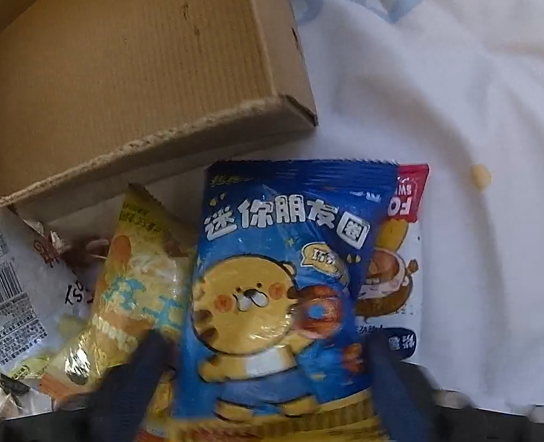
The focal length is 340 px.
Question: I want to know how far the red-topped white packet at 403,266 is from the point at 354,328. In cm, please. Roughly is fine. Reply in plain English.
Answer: Straight-line distance, the red-topped white packet at 403,266 to the point at 354,328: 3 centimetres.

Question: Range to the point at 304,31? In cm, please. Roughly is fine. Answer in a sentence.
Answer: The point at 304,31 lies at roughly 17 centimetres from the camera.

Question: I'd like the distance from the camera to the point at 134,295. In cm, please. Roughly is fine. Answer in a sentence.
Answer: The point at 134,295 is at a depth of 12 centimetres.

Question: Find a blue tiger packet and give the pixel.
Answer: 277,309

